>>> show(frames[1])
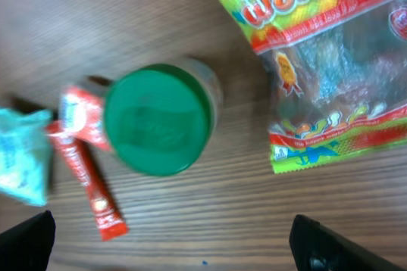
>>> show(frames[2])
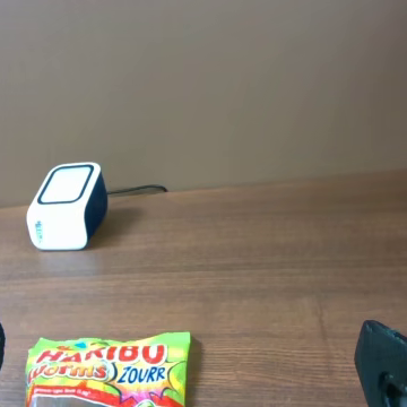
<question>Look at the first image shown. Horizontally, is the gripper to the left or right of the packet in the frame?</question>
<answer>right</answer>
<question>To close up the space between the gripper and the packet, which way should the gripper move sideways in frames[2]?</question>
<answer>left</answer>
